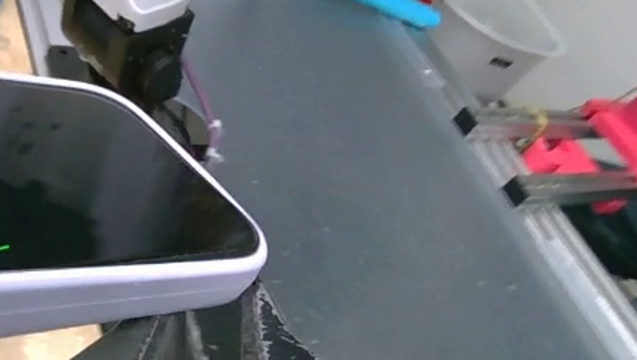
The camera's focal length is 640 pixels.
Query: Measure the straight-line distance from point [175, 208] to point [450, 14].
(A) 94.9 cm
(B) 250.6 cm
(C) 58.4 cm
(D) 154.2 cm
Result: A
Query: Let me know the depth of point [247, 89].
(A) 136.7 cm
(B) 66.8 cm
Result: B
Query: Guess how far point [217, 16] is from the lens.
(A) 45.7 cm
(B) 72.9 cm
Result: B
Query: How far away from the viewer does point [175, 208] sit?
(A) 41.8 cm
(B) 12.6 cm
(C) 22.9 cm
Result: B
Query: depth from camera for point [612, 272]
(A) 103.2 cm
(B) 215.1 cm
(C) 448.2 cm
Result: A
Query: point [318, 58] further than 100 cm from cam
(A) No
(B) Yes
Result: A
